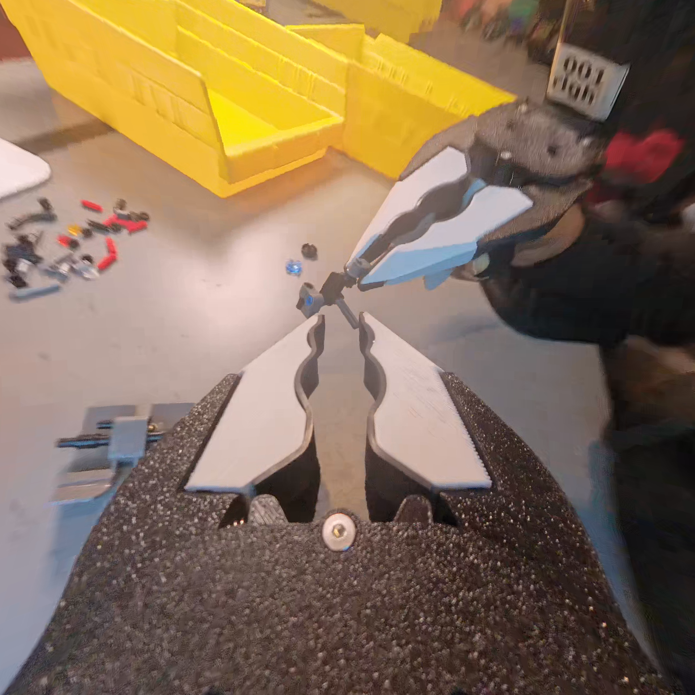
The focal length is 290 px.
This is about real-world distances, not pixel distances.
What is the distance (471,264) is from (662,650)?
234 mm

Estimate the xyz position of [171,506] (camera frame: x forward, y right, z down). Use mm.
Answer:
(60, -36, 32)

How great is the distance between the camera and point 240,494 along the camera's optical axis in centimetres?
6.2

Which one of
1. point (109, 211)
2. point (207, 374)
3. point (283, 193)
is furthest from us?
point (283, 193)

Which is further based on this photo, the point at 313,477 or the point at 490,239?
the point at 313,477

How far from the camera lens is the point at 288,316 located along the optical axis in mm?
242

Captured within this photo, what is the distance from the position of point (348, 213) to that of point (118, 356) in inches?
10.82

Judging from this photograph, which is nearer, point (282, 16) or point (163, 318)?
point (163, 318)

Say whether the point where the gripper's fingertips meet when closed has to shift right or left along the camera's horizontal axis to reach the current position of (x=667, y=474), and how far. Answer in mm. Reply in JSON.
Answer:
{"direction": "right", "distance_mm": 210}

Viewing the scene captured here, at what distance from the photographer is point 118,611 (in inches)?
1.71

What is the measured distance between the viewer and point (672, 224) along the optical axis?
63.10 inches

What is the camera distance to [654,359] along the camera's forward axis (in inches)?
11.98

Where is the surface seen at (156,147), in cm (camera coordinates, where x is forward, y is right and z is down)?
(30.3, -19.8, -20.8)

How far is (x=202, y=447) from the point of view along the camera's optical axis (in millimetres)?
72

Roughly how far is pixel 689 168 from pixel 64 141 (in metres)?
1.145

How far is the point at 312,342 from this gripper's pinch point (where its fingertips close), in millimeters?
43

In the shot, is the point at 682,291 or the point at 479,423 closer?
the point at 479,423

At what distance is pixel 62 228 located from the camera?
235mm

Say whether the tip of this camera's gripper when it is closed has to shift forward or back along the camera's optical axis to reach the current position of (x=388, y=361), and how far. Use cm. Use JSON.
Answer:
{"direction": "back", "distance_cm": 5.1}

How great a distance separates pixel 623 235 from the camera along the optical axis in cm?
25.4

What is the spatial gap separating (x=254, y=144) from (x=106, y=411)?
0.261m

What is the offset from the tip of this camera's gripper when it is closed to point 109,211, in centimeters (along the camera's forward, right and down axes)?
(10.5, -21.0, -10.6)

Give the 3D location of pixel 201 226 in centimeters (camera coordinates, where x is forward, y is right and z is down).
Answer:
(27.6, -13.8, -11.4)

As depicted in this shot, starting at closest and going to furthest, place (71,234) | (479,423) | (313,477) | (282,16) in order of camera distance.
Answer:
(479,423)
(313,477)
(71,234)
(282,16)

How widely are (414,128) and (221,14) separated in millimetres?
286

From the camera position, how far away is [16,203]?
0.780 feet

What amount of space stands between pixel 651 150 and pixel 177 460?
1.109 m
